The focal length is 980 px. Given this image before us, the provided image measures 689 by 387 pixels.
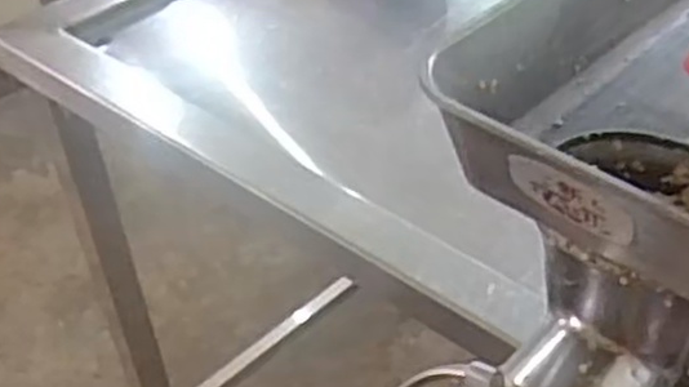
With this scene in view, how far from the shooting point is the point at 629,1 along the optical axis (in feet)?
1.800

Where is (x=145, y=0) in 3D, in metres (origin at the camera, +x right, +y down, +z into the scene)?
(-0.201, -0.201, 1.086)

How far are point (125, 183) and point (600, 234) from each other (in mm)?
1685

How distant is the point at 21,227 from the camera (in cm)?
201.7

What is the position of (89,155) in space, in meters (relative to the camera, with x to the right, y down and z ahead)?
(-0.256, -0.039, 1.084)

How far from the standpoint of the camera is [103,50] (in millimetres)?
1010

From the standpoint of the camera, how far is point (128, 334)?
1249 mm

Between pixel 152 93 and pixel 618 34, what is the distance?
1.849 feet

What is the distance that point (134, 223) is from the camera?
2007mm

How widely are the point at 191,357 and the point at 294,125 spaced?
0.843 m

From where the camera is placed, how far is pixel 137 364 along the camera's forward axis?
4.221 feet

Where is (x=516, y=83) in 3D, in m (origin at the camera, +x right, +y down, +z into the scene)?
(0.089, -0.057, 0.499)

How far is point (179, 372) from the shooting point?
173.6cm

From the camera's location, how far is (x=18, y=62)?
104.1 centimetres

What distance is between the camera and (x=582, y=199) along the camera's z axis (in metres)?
0.407

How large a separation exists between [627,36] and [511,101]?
0.349ft
